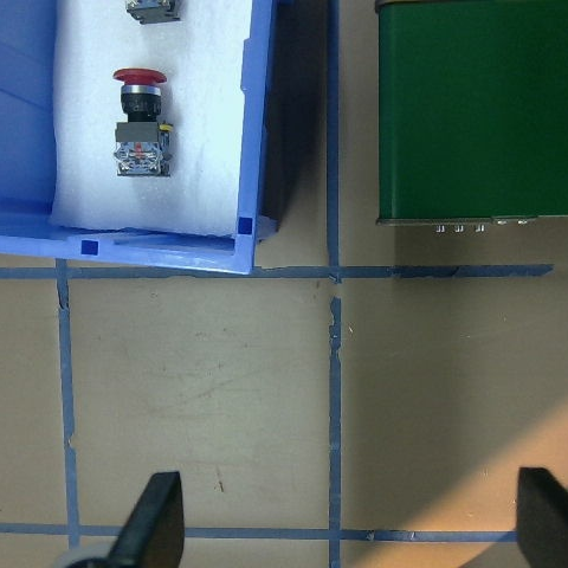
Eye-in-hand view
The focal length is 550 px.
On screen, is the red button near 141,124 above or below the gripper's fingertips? above
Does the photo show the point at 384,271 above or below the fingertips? above
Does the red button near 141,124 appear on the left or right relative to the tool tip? left
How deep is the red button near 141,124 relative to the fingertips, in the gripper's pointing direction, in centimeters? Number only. 26.6
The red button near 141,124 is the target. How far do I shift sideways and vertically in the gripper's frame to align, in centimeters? left 13.4, then up 14.8
